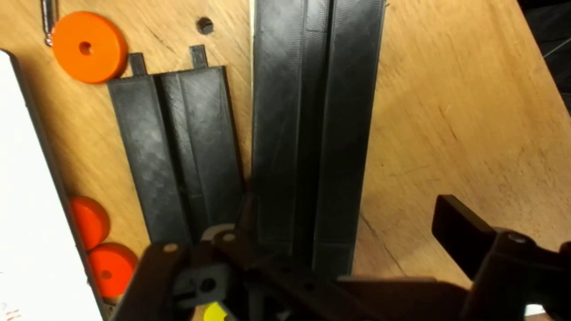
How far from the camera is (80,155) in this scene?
0.201 metres

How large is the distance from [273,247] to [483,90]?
15.8cm

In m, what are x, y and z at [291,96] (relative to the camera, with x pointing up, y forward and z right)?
(0.033, 0.163, 0.002)

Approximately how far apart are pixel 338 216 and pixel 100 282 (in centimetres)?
16.3

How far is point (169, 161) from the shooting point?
0.622 feet

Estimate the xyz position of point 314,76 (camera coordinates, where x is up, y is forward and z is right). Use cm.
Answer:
(4.3, 16.6, 1.4)

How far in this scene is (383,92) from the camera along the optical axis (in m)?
0.198

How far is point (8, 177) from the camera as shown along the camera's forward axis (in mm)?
180

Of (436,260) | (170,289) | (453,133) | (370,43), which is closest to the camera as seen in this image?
(170,289)

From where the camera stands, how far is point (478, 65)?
0.195 meters

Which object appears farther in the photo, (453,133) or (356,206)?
(453,133)

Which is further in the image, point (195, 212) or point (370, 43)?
point (195, 212)

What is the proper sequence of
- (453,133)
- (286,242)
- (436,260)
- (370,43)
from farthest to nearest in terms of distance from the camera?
(436,260) → (453,133) → (286,242) → (370,43)

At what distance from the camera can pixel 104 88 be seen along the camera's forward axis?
19.0 centimetres

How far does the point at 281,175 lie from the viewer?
0.175 meters

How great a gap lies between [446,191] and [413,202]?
23 mm

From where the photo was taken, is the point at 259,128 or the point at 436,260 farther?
the point at 436,260

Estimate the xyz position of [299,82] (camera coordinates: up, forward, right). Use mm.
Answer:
(39, 161, 6)

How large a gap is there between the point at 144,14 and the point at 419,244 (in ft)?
0.743

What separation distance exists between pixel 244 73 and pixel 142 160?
0.254ft

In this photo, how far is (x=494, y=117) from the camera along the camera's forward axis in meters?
0.204

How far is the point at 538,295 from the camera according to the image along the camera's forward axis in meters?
0.115

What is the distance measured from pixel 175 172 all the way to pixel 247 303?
0.371ft
